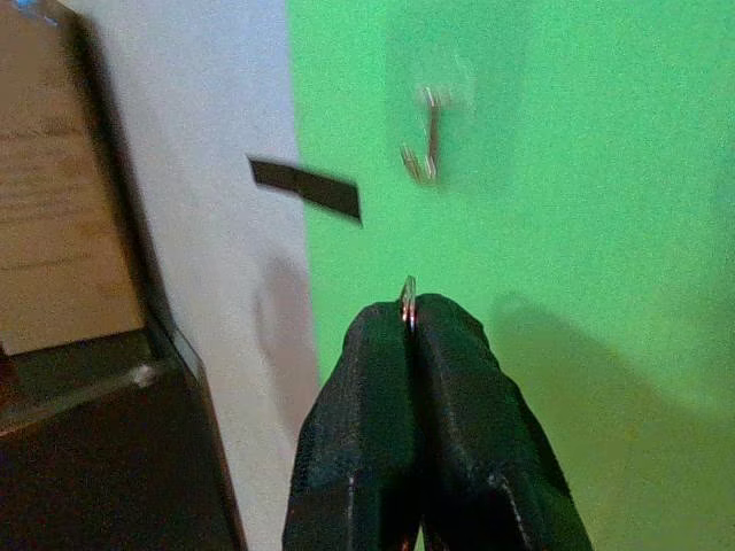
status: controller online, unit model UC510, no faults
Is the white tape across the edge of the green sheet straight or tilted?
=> The tape there is black, not white, and it's tilted.
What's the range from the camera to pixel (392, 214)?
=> 162mm
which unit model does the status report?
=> UC510
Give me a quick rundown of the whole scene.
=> A dark two-fingered gripper reaches in from the bottom with a thin shiny metal piece at its tips, facing a bright green sheet. A small metal hook sits on a clear backing on the green, and a strip of black tape crosses the sheet's left edge onto a pale surface. Further left there's a brown panel or box and some dark structure.
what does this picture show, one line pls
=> A blurry wrist-camera view of a dark gripper pinching a thin metal piece in front of a green sheet with a metal hook on it.
